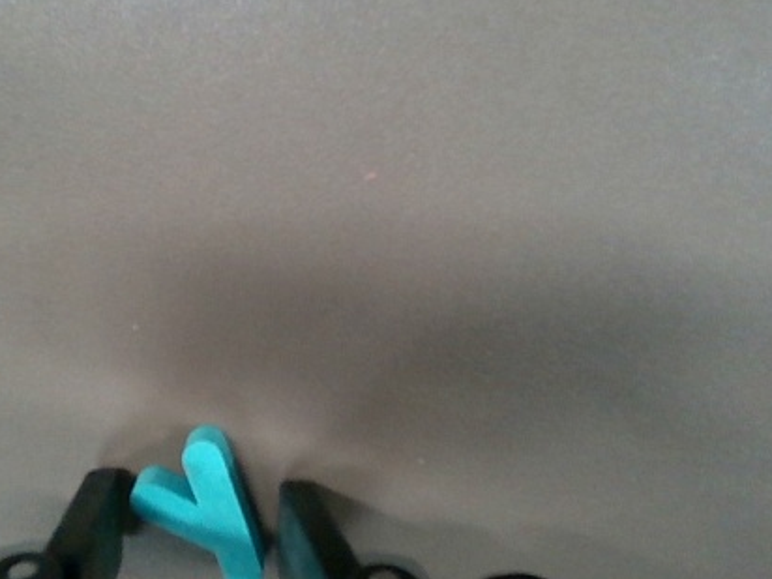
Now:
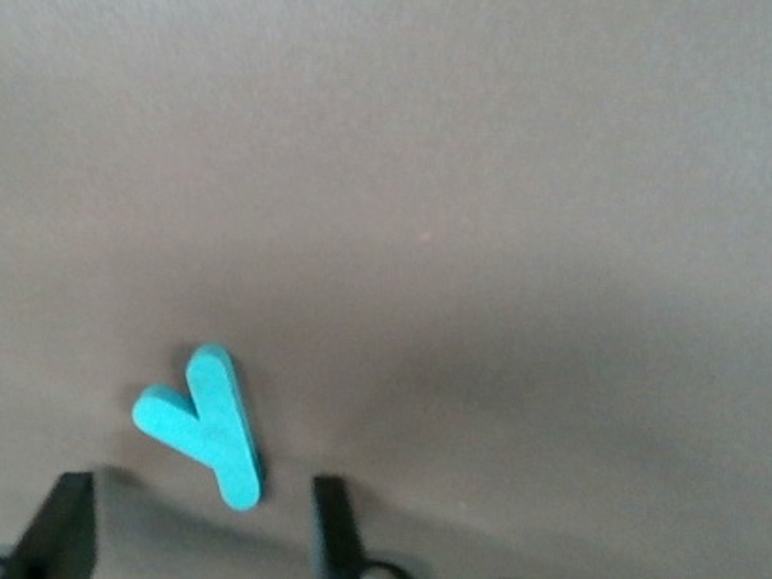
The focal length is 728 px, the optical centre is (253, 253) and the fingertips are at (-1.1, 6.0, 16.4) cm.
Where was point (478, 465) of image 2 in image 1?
[472, 458]
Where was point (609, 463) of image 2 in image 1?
[610, 448]
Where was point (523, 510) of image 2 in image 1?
[520, 502]
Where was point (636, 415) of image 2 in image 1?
[638, 394]
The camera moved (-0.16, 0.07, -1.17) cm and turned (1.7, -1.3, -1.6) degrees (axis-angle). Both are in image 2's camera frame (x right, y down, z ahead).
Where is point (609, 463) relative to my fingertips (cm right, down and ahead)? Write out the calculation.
Same point in image 1: (610, 448)
Lens distortion: small
Without the rotation = (610, 448) rotated by (-1.7, 1.3, 1.6) degrees = (628, 484)
Parallax in y = 484 - 463 = 21 px
Pixels from centre = 484 - 253 = 231 px
Depth = (focal length * move down - pixels from centre * move ahead) / parallax = (728 * 0.07 - 231 * (-1.17)) / 21 = (50.96 - (-270.27)) / 21 = 321.23 / 21 = 15.3 cm
Right of the camera = (x - centre x) * depth / focal length = (609 - 253) * 15.3 / 728 = 7.5 cm
Down from the camera = (y - centre y) * depth / focal length = (463 - 253) * 15.3 / 728 = 4.4 cm
From the fingertips = (right, down, depth) - fingertips = (7.5, 4.4, 15.3) - (-1.1, 6.0, 16.4) = (8.6, -1.6, -1.1) cm
Would the fingertips close on that exact spot? no
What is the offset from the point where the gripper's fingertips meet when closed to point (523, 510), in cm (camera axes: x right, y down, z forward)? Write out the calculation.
Same point in image 1: (520, 502)
Lens distortion: small
Without the rotation = (520, 502) rotated by (-1.7, 1.3, 1.6) degrees = (534, 536)
Parallax in y = 536 - 510 = 26 px
Pixels from centre = 536 - 253 = 283 px
Depth = (focal length * move down - pixels from centre * move ahead) / parallax = (728 * 0.07 - 283 * (-1.17)) / 26 = (50.96 - (-331.11)) / 26 = 382.07 / 26 = 14.7 cm
Right of the camera = (x - centre x) * depth / focal length = (523 - 253) * 14.7 / 728 = 5.5 cm
Down from the camera = (y - centre y) * depth / focal length = (510 - 253) * 14.7 / 728 = 5.2 cm
From the fingertips = (right, down, depth) - fingertips = (5.5, 5.2, 14.7) - (-1.1, 6.0, 16.4) = (6.6, -0.8, -1.7) cm
Would the fingertips close on that exact spot? no
